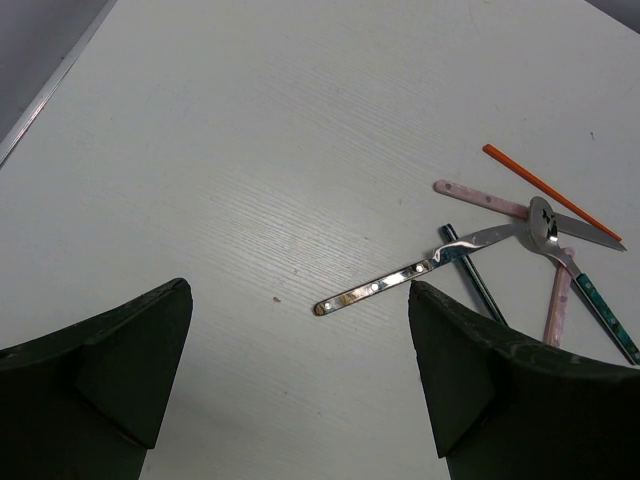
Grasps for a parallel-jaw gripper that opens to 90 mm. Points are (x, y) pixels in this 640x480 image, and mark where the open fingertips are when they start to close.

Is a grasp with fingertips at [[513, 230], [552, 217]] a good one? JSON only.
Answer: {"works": true}

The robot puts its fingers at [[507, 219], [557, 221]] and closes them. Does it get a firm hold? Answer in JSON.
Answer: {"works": true}

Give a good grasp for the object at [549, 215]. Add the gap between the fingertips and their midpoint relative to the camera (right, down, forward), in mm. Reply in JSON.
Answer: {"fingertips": [[515, 256], [556, 202]], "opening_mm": 82, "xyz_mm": [232, -16, 405]}

